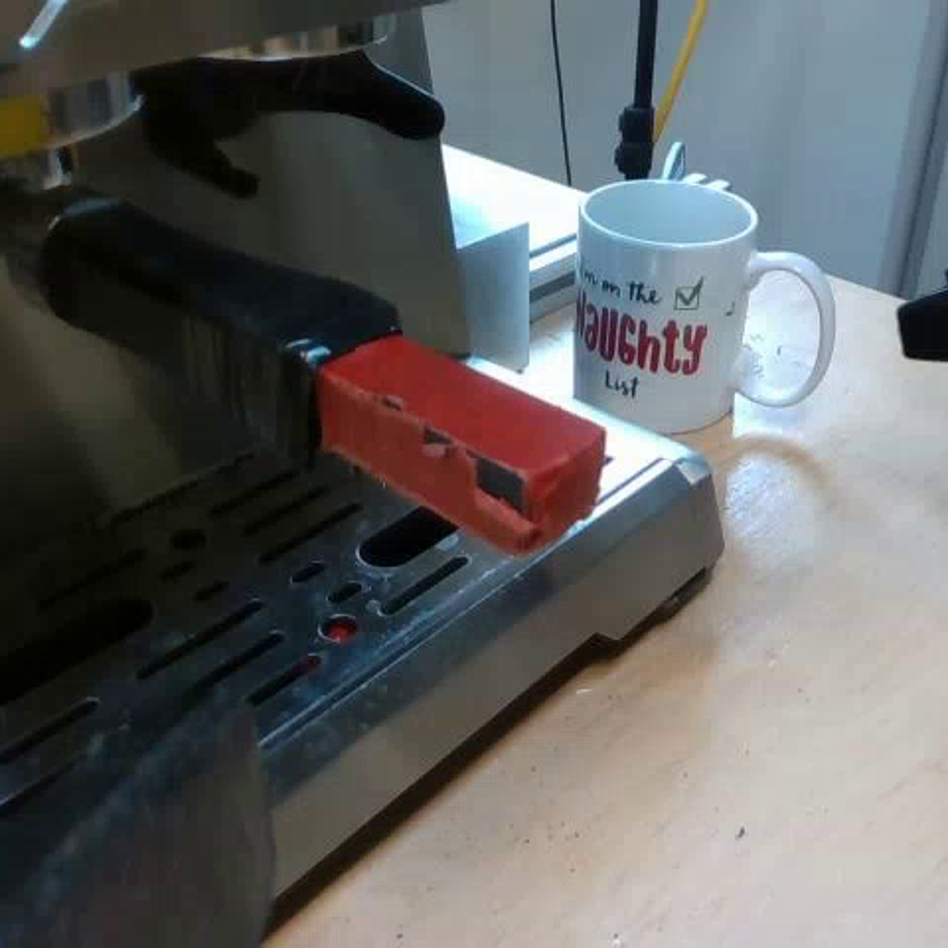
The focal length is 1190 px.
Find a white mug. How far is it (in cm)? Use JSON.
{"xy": [666, 303], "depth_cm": 52.0}
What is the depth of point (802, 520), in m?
0.508
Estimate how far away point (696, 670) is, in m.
0.426
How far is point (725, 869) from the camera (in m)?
0.354
